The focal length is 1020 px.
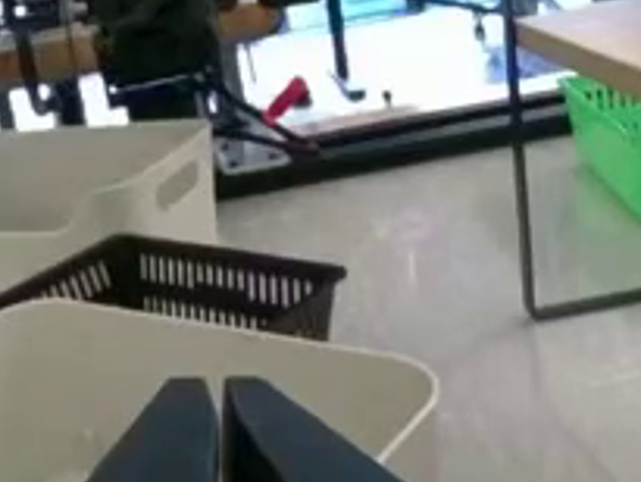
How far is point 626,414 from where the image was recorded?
0.41 metres

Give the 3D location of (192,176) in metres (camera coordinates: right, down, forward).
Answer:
(-0.078, -0.038, 0.604)

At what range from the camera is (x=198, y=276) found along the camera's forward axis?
511mm

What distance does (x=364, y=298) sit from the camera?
0.53 metres

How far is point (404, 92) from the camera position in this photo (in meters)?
0.86

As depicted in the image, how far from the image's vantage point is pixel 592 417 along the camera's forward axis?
16.27 inches

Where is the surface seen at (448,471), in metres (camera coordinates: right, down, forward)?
(0.046, 0.086, 0.391)

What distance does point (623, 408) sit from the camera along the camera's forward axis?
41.6 centimetres

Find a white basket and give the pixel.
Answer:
(85, 408)

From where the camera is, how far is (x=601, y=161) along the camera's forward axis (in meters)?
0.64

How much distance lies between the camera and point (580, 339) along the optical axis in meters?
0.47

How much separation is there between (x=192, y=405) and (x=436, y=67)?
2.729 feet
